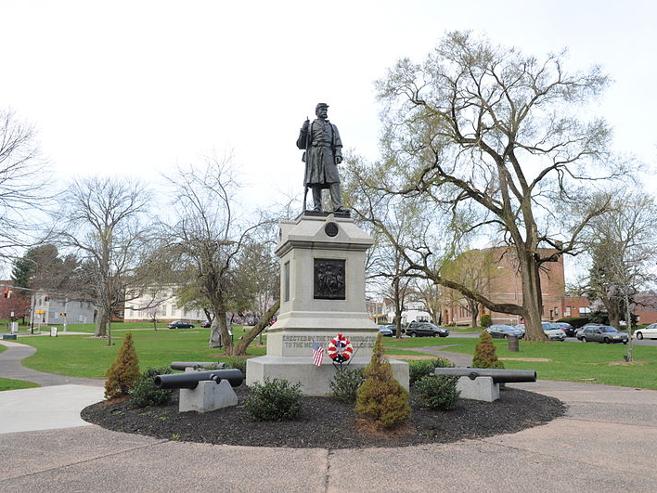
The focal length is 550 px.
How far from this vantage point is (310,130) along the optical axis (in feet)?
39.1

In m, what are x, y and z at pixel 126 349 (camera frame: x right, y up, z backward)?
(-3.67, -1.87, -9.92)

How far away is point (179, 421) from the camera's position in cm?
766

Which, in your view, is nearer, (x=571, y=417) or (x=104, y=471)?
(x=104, y=471)

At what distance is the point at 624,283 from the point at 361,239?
66.3 ft

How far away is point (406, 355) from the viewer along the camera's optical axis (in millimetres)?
29499

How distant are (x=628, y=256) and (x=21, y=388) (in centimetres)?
4632

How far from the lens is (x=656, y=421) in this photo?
828 centimetres

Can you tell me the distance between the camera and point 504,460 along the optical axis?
5.81m

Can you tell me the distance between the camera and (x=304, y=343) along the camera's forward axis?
989 cm

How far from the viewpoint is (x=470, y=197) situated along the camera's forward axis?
34.4m

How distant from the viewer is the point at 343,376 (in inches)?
339

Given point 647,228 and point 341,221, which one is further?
point 647,228

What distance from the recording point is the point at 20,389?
44.6 ft

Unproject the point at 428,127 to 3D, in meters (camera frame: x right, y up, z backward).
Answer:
(5.75, 6.85, -31.59)

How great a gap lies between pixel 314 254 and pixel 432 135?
74.4 feet

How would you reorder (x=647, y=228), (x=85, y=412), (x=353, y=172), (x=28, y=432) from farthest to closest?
1. (x=647, y=228)
2. (x=353, y=172)
3. (x=85, y=412)
4. (x=28, y=432)

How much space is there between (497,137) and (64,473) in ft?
109

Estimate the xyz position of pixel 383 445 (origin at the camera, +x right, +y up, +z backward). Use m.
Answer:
(0.65, -2.34, -6.46)

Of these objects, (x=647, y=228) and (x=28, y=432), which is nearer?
(x=28, y=432)

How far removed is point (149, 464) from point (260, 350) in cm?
2809

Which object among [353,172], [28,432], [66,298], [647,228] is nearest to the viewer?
[28,432]

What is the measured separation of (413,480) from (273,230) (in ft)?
70.4
